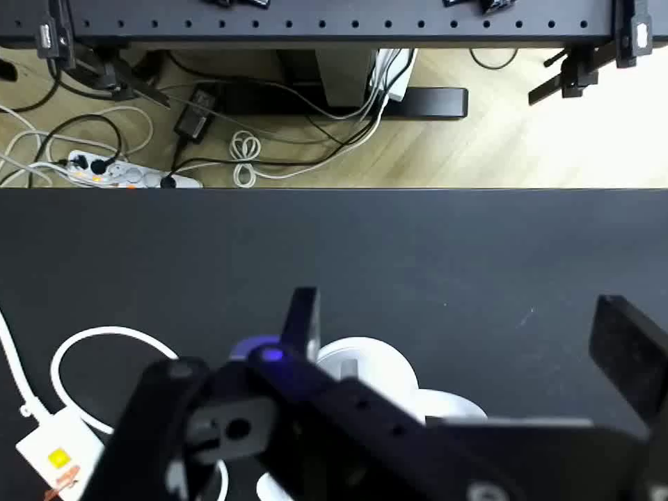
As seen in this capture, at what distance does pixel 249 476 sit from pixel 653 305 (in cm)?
50.3

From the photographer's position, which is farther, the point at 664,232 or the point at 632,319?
the point at 664,232

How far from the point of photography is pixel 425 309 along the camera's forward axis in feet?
1.861

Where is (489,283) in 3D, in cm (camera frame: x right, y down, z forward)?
(17.4, 3.7, 56.2)

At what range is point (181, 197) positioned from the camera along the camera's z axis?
22.37 inches

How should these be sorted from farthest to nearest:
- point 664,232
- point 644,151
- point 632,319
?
point 644,151 → point 664,232 → point 632,319

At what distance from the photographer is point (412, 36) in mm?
532

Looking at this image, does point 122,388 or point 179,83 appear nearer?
point 122,388

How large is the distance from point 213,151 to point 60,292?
948 millimetres

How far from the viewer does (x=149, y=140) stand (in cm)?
148.3

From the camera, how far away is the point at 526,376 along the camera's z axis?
1.877 feet

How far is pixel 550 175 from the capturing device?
56.44 inches

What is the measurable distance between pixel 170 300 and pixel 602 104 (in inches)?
52.79

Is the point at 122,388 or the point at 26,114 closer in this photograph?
the point at 122,388

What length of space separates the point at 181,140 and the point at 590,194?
1.183 meters

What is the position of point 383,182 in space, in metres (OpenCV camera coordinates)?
(0.141, -0.194, 1.452)

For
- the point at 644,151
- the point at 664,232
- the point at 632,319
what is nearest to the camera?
the point at 632,319

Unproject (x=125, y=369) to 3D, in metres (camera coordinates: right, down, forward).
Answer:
(-0.233, 0.134, 0.587)

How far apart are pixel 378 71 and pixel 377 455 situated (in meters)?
1.314

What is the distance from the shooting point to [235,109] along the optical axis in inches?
56.47

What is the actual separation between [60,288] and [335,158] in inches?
38.13

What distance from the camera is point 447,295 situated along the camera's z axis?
56.5 centimetres

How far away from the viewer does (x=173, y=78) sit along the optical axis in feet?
4.754
